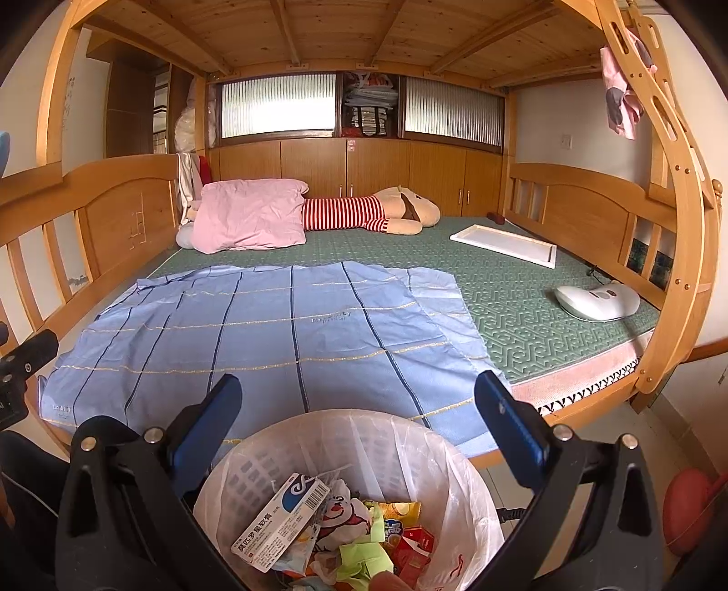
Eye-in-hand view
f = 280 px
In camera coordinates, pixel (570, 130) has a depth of 0.997 meters.
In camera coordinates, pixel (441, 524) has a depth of 0.220 meters.
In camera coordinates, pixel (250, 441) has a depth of 0.272 meters.
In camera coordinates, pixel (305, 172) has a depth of 1.522 meters.
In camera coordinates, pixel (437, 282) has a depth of 0.786 meters.
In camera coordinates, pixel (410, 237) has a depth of 1.224 meters.
